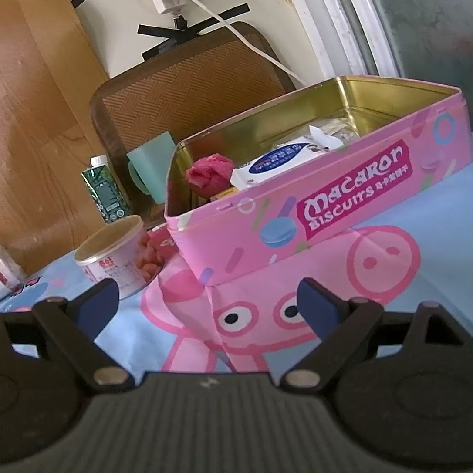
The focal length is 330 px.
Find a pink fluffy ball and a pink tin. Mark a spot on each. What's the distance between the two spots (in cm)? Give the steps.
Pink fluffy ball: pixel (209, 171), depth: about 40.1 cm
Pink tin: pixel (346, 205), depth: about 24.2 cm
Difference in the image plane: about 11.5 cm
Depth difference = 40.1 - 24.2 = 15.9 cm
Total distance = sqrt(difference in the image plane^2 + depth difference^2) = sqrt(11.5^2 + 15.9^2) = 19.6 cm
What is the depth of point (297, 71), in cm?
62.0
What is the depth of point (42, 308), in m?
0.080
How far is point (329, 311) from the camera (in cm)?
9.7
